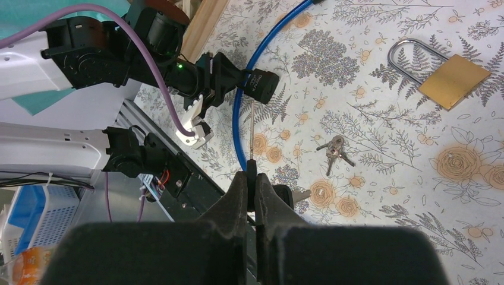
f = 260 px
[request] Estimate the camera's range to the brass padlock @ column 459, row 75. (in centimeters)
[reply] 30.2 centimeters
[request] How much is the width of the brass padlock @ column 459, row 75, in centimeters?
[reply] 5.6 centimeters
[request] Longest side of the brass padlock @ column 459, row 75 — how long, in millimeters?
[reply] 117 millimeters
